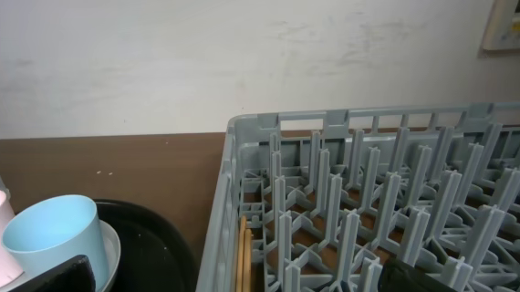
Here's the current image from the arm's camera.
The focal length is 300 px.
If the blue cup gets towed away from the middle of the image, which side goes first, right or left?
left
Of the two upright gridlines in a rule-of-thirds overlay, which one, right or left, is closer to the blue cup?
left
